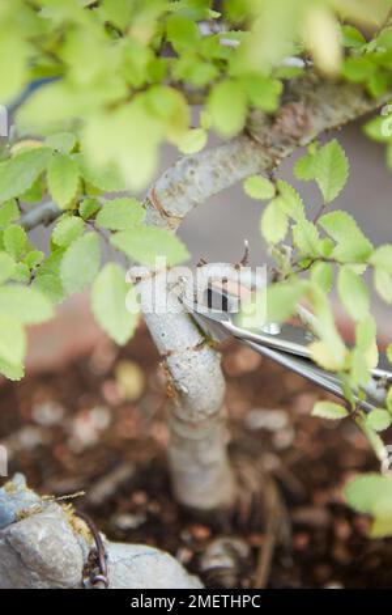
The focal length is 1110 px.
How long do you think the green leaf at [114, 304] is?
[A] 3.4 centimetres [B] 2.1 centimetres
B
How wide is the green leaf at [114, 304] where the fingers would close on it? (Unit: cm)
1.1 centimetres.
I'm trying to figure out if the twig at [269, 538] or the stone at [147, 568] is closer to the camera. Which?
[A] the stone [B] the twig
A
